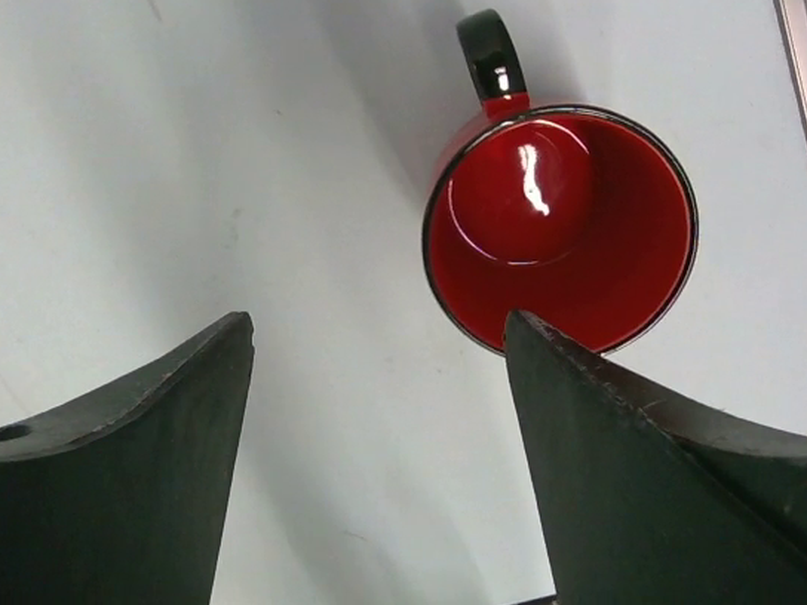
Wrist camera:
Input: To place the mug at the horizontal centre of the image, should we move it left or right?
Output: left
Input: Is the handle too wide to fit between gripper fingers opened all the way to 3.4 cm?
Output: no
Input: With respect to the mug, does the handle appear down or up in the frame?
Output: up
